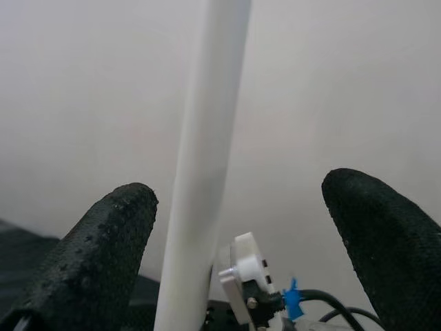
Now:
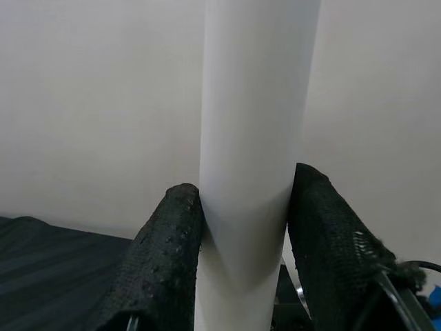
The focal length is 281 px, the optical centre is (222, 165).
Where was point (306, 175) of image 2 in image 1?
on the gripper
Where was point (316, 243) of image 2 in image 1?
on the gripper
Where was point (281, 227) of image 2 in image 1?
on the gripper
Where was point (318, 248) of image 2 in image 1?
on the gripper
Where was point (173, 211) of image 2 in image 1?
on the gripper
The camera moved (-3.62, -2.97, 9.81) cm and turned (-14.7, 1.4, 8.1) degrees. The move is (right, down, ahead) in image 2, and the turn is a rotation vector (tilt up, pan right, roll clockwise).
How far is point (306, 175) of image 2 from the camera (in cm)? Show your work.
Same point in image 1: it moves with the camera, so can't triangulate
Estimated depth ≈ 8.4 cm
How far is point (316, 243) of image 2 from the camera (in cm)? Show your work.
Same point in image 1: it moves with the camera, so can't triangulate
Estimated depth ≈ 6.6 cm
